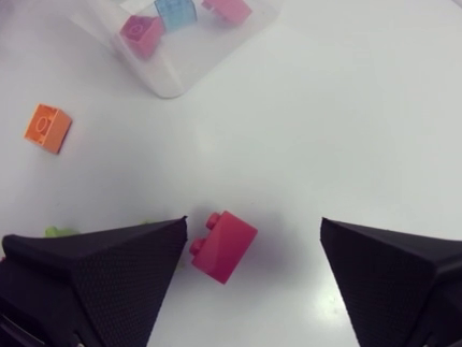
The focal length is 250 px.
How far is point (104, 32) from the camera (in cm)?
18.6
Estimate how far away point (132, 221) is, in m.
0.138
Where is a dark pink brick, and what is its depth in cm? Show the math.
Pixel: (225, 244)
Edges: (206, 235), (241, 257)
Span in pixels = sqrt((241 - 206)^2 + (257 - 235)^2) = 41 px
Real span: about 1.9 cm
Depth = focal length * real span / span in pixels = 250 * 1.9 / 41 = 11.6 cm
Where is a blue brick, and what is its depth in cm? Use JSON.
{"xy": [177, 10], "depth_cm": 17.6}
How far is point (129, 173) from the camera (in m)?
0.147
